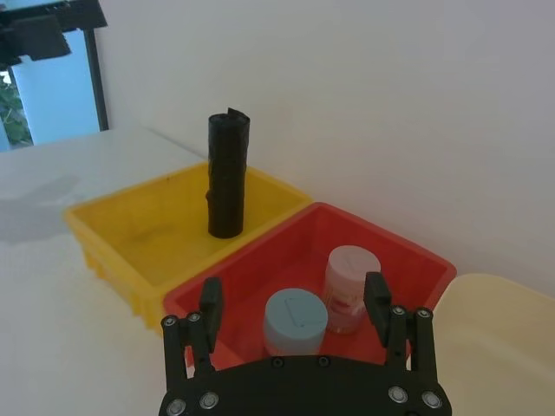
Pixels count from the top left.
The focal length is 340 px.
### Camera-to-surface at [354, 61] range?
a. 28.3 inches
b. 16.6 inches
b

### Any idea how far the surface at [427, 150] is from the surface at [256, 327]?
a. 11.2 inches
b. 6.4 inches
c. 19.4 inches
a

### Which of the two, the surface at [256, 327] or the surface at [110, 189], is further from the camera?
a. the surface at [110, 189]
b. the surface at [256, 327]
a

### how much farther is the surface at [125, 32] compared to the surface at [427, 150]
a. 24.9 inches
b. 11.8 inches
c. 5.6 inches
b

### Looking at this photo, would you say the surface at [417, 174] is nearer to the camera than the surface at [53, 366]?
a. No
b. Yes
a

